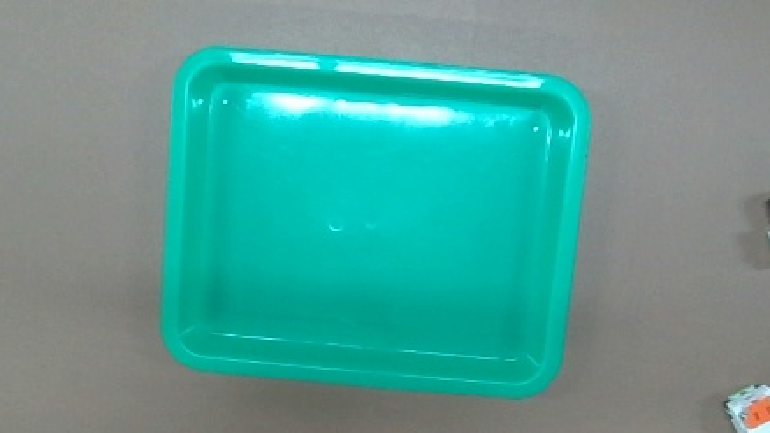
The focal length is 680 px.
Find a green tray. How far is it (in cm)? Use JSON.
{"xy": [375, 213], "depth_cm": 57.6}
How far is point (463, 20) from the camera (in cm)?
55.4
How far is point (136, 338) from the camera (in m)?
0.59
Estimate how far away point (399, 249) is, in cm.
57.9
